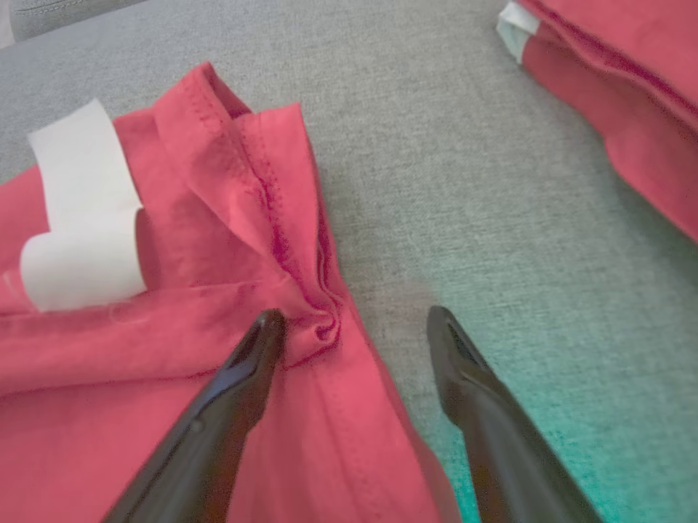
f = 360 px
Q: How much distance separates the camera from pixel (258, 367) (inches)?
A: 3.2 inches
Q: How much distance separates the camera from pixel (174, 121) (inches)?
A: 3.8 inches
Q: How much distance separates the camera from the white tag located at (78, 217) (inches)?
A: 3.7 inches
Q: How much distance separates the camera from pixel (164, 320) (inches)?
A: 3.7 inches
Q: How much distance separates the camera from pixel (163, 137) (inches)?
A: 3.8 inches
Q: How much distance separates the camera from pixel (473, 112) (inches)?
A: 5.1 inches
